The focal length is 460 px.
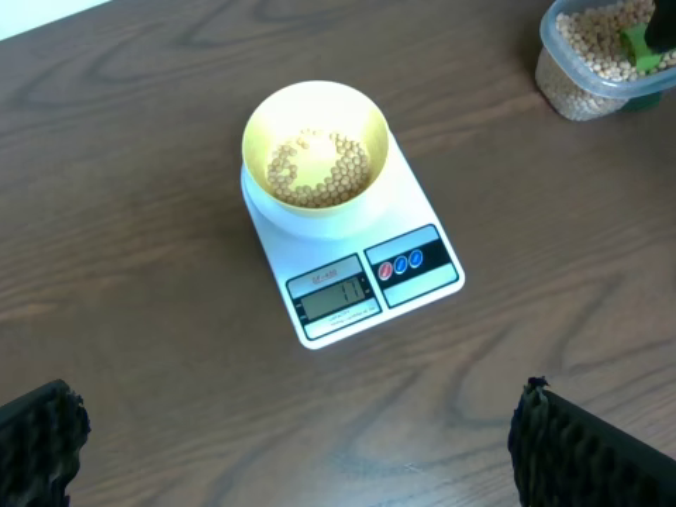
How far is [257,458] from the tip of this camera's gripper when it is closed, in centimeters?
30.4

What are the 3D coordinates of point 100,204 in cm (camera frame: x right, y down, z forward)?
(-23.6, -4.8, 43.6)

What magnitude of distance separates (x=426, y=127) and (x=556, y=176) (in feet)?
0.437

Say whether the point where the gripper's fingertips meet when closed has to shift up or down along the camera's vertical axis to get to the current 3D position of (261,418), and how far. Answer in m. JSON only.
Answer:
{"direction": "down", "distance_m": 0.103}

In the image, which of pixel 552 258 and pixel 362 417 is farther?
pixel 552 258

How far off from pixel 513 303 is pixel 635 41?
25.8 cm

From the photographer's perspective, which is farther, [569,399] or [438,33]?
[438,33]

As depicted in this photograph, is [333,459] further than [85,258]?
No

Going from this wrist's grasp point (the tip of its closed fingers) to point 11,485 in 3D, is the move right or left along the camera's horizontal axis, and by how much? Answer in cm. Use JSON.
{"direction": "left", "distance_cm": 4.7}

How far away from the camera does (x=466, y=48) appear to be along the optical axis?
50.6 cm

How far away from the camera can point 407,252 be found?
40.3 cm

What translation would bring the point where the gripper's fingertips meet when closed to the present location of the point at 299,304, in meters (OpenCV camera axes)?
(-0.025, 0.010, 0.292)

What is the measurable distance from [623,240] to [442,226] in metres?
0.161

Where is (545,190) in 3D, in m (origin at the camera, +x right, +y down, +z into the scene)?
(0.195, -0.059, 0.448)

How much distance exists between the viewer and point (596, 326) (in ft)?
1.330

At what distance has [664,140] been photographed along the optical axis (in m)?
0.469

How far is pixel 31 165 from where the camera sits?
1.480ft

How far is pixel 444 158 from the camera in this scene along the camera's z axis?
0.459m

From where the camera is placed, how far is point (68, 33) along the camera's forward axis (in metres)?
0.512

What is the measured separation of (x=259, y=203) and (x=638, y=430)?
1.151 feet

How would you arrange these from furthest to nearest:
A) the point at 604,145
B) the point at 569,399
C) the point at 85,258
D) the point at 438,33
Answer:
the point at 438,33 → the point at 604,145 → the point at 85,258 → the point at 569,399

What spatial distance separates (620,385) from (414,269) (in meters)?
0.189

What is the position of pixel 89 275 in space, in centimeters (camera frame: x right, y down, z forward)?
(-23.4, 2.0, 41.2)

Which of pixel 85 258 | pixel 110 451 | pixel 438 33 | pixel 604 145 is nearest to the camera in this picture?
pixel 110 451

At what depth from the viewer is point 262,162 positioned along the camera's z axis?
398 mm

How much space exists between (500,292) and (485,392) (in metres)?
0.088

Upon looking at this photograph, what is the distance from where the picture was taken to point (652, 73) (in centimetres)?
40.8
